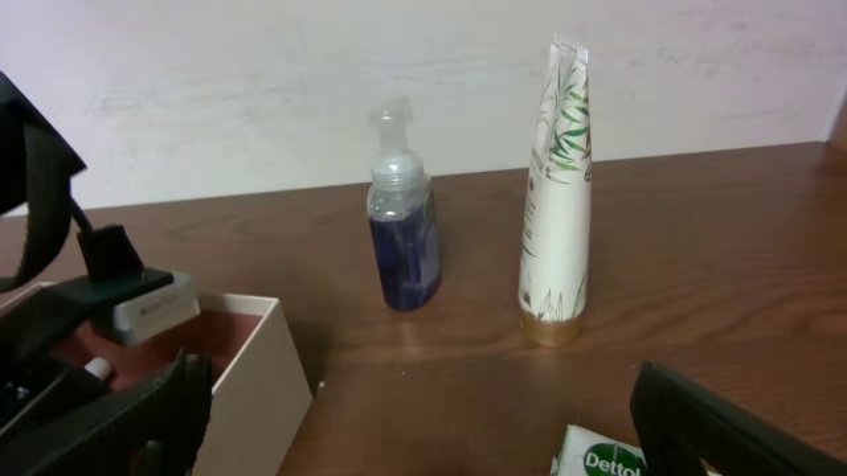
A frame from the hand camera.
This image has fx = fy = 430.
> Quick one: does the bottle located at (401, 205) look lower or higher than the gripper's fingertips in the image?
higher
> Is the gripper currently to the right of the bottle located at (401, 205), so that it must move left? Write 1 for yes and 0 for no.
1
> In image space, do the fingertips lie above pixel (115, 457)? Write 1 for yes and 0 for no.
1
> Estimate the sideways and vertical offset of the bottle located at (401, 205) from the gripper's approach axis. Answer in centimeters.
left by 1.5 and down by 4.3
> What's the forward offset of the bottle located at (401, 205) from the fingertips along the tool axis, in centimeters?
23.4
